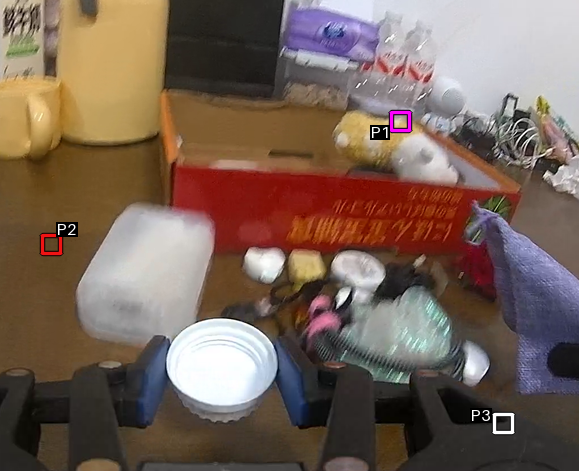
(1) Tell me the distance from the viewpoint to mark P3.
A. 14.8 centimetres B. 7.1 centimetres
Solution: B
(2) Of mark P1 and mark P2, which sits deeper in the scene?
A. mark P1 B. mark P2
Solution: A
